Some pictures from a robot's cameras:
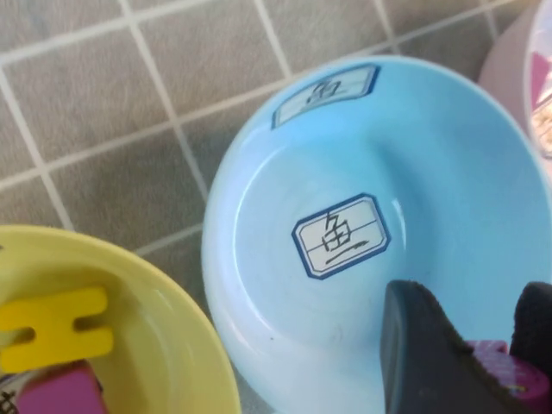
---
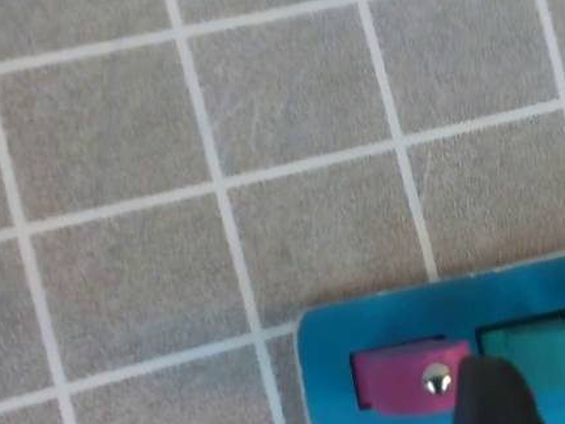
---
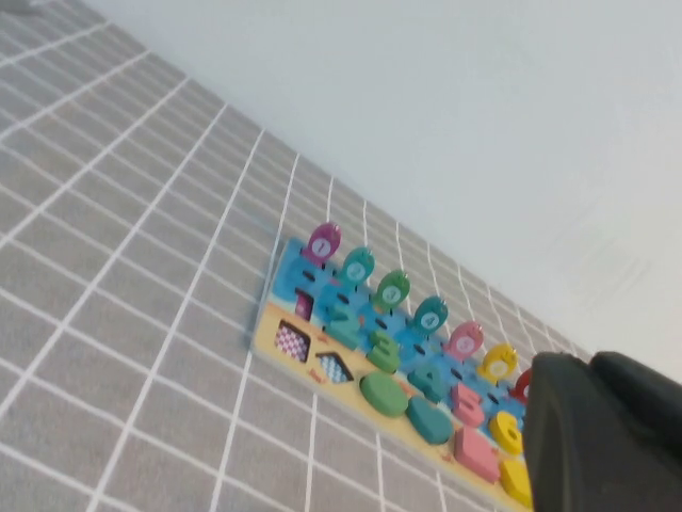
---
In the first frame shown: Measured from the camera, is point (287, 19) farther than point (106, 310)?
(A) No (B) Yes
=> B
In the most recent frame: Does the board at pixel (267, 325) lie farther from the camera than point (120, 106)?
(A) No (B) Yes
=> A
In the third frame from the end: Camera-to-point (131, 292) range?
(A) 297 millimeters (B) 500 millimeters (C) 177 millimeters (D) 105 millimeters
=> C
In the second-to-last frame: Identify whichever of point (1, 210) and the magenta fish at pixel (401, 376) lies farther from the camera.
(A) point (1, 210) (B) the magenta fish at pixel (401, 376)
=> A
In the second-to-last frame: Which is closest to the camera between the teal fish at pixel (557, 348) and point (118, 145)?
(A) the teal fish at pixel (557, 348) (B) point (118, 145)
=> A
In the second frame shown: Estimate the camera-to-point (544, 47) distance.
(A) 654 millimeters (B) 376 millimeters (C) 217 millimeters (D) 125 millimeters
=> C
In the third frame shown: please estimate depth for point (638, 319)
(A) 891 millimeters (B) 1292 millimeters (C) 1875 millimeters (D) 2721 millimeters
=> A
